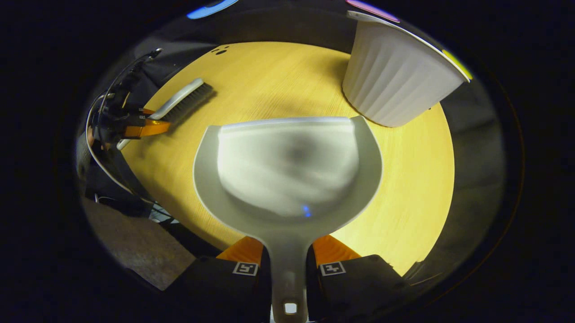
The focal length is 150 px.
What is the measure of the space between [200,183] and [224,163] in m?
0.049

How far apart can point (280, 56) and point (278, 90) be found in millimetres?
150

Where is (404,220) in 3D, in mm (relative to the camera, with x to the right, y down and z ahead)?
(203, 109, 171)

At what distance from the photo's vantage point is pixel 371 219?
17.5cm

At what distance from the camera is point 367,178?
0.139m

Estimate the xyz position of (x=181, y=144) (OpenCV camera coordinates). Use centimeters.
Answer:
(-18.7, -4.0, 19.8)

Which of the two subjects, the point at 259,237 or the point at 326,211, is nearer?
the point at 259,237

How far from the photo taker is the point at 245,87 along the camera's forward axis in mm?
227

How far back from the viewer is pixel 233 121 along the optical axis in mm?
208

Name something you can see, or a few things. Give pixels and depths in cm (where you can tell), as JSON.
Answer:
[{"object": "ribbed white bin", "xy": [395, 76]}, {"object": "desk", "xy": [417, 188]}, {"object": "dustpan", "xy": [287, 168], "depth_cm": 16.8}]

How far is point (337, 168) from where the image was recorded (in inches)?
6.46

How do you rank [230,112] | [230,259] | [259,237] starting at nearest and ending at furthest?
1. [230,259]
2. [259,237]
3. [230,112]

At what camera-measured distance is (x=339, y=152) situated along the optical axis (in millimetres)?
167

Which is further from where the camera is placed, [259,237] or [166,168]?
[166,168]

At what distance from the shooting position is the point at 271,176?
166mm

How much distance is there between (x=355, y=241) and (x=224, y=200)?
18.9cm

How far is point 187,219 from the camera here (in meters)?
0.169

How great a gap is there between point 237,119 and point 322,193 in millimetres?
179
